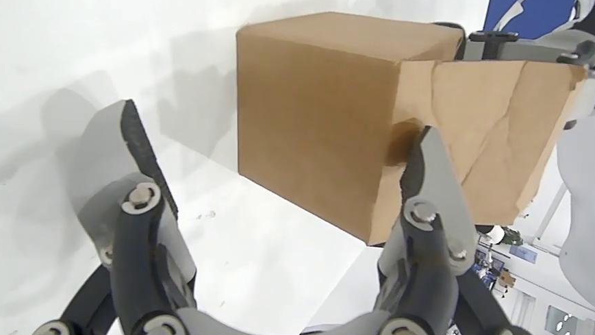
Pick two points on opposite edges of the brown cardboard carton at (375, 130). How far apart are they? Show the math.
True size ≈ 14.5 cm
Edges: (238, 114), (550, 151)
Size in the image = sqrt((550 - 238)^2 + (151 - 114)^2) = 314 px
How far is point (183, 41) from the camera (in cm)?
13.5
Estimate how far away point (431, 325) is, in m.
0.063
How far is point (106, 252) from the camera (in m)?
0.078
